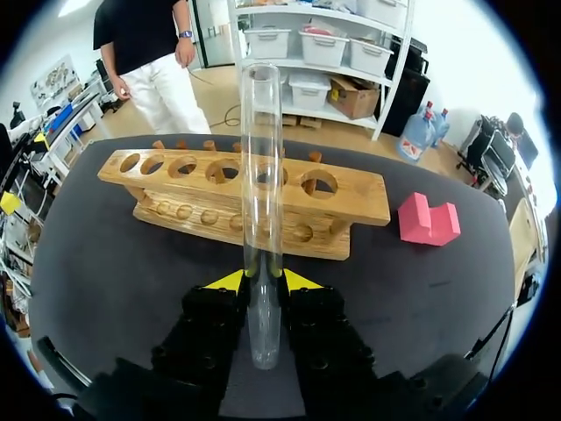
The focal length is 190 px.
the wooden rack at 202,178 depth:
108 mm
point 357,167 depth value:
219 mm
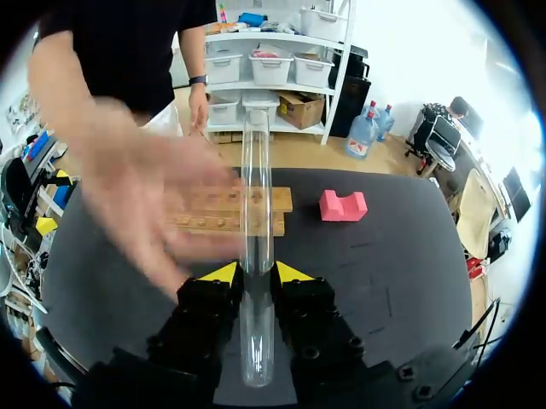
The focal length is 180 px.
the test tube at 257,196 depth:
106 mm
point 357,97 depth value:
1337 mm
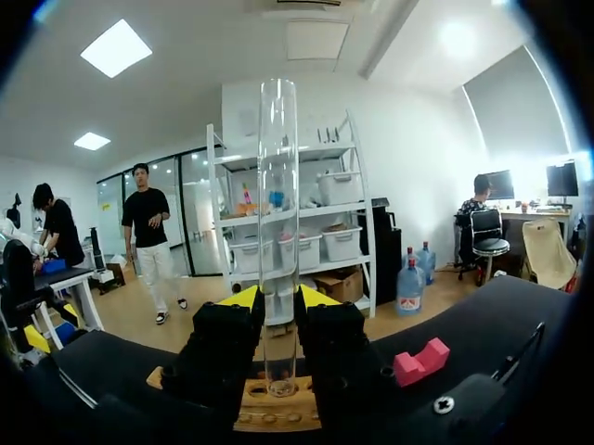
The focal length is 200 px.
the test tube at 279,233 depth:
97 mm
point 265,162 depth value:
95 mm
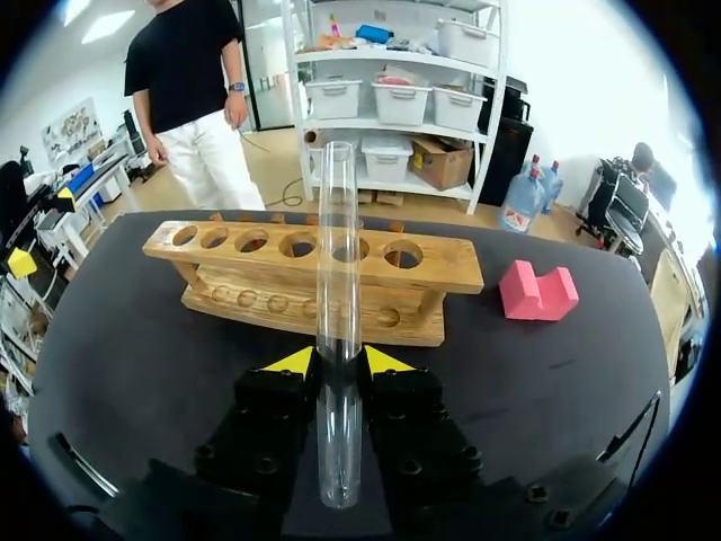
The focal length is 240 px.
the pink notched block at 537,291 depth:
159 mm
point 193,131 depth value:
664 mm
